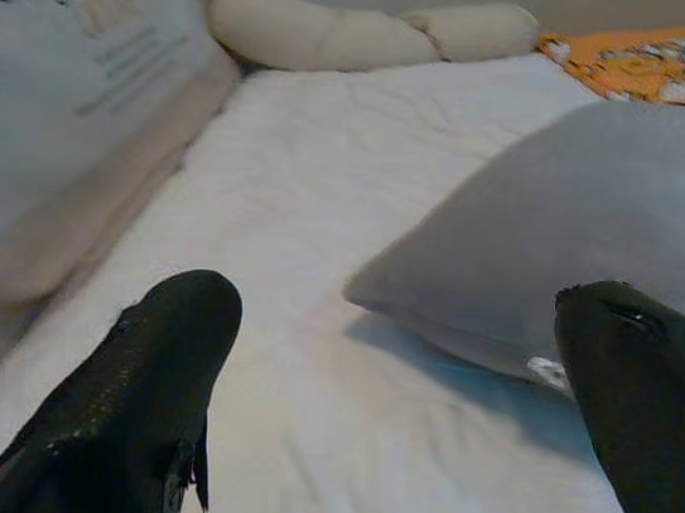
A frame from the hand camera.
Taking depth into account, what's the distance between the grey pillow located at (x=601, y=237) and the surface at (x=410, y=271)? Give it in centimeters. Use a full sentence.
In the real scene, the grey pillow located at (x=601, y=237) and the surface at (x=410, y=271) are separated by 12.7 cm, point to point.

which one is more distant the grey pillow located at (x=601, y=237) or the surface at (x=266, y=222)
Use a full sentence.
Between the surface at (x=266, y=222) and the grey pillow located at (x=601, y=237), the one that lies farther from the camera is the surface at (x=266, y=222).

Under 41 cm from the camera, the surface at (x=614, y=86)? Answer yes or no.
No.

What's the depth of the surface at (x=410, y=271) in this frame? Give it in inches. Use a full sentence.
From where the picture was taken, the surface at (x=410, y=271) is about 14.8 in away.

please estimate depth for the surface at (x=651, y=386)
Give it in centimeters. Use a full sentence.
The z-distance from the camera to the surface at (x=651, y=386) is 7.1 cm.

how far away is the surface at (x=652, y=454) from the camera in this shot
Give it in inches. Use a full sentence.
The estimated depth of the surface at (x=652, y=454) from the camera is 2.8 in.

